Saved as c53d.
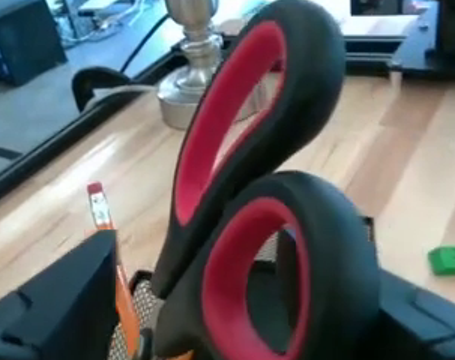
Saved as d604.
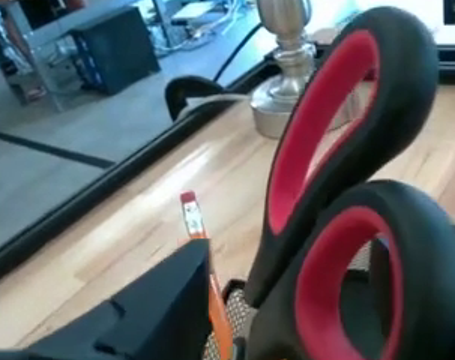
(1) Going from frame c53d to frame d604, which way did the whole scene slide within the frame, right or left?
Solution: Right
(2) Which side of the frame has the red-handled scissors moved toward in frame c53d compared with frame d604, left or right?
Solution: Left
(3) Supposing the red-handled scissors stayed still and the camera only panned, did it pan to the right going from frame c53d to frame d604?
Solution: No
